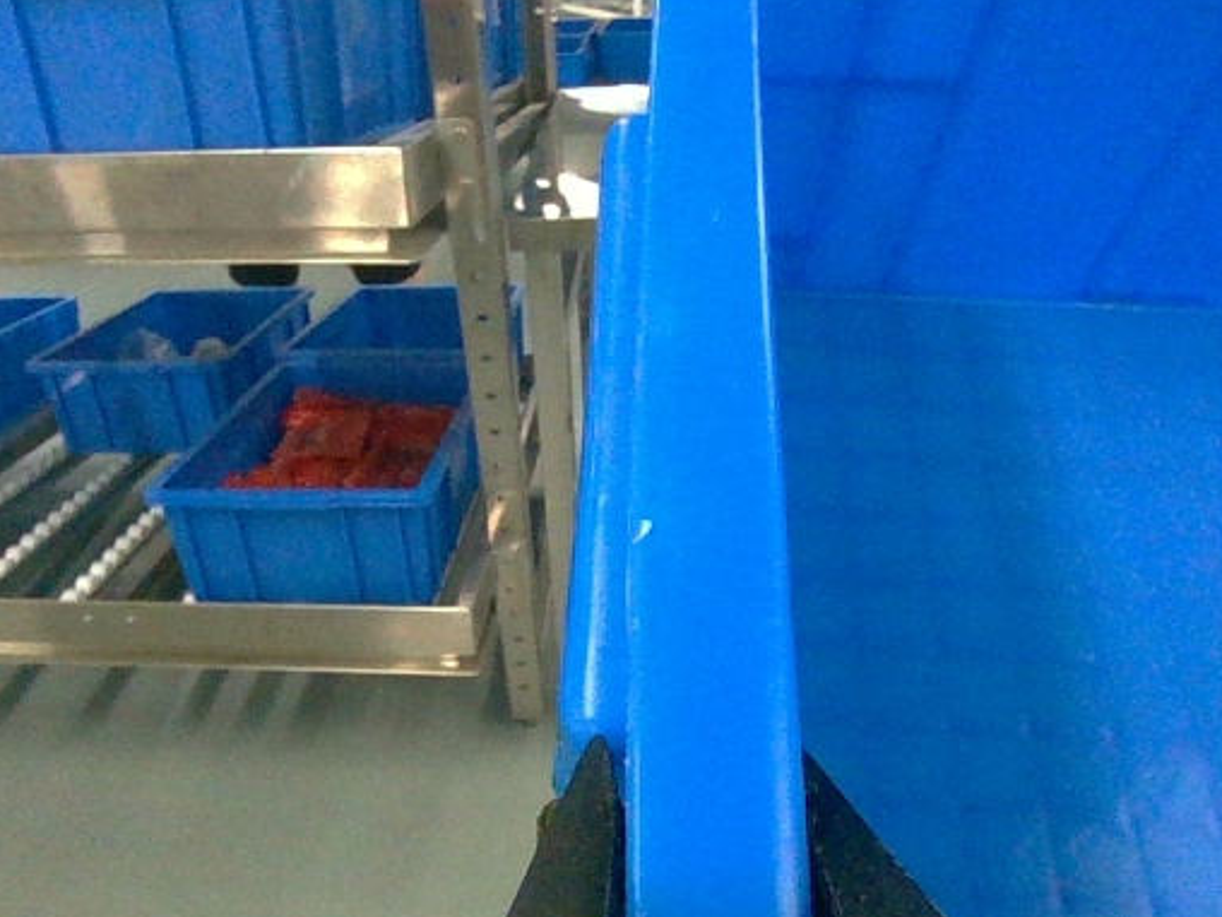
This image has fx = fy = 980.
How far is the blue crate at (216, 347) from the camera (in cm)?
167.0
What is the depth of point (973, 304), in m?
0.319
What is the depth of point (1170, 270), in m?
0.306
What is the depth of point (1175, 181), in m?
0.272
